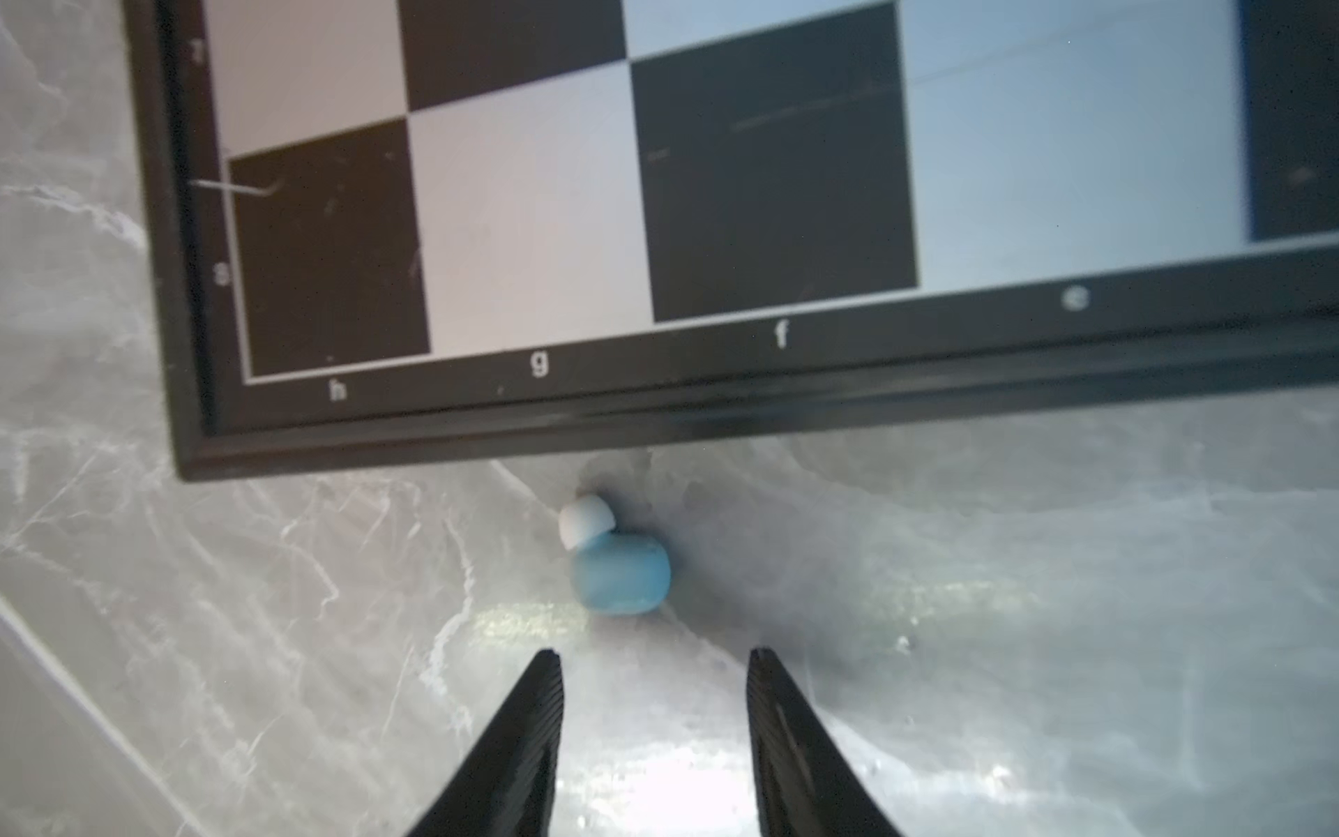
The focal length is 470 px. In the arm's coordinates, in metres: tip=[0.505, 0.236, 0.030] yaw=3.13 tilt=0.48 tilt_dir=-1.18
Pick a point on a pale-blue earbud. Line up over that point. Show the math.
Pale-blue earbud: pixel (619, 572)
Where the gripper would land: (661, 637)
Gap right in the image ≈ -0.007 m
Gap up in the image ≈ 0.018 m
Image right, in the arm's axes = (cos(yaw), sin(yaw)) = (cos(3.13), sin(3.13)) = (-1.000, 0.012)
Image up, in the arm's axes = (-sin(yaw), cos(yaw)) = (-0.012, -1.000)
Move = gap right * image right + gap up * image up = -0.007 * (-1.000, 0.012) + 0.018 * (-0.012, -1.000) = (0.007, -0.018) m
Target = tip + move = (0.505, 0.236) + (0.007, -0.018) = (0.512, 0.218) m
Distance to move = sqrt(0.007^2 + (-0.018)^2) = 0.019 m
Lined up before the move (within 0.02 m)? 0.019 < 0.02, so yes
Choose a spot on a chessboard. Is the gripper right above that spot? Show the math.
Chessboard: pixel (508, 182)
Where the gripper would land: (661, 637)
Gap right in the image ≈ -0.017 m
Gap up in the image ≈ 0.083 m
Image right, in the arm's axes = (cos(yaw), sin(yaw)) = (cos(3.13), sin(3.13)) = (-1.000, 0.012)
Image up, in the arm's axes = (-sin(yaw), cos(yaw)) = (-0.012, -1.000)
Move = gap right * image right + gap up * image up = -0.017 * (-1.000, 0.012) + 0.083 * (-0.012, -1.000) = (0.016, -0.083) m
Target = tip + move = (0.505, 0.236) + (0.016, -0.083) = (0.521, 0.153) m
Distance to move = sqrt(0.016^2 + (-0.083)^2) = 0.085 m
Lined up (within 0.02 m)? 0.085 >= 0.02, so no
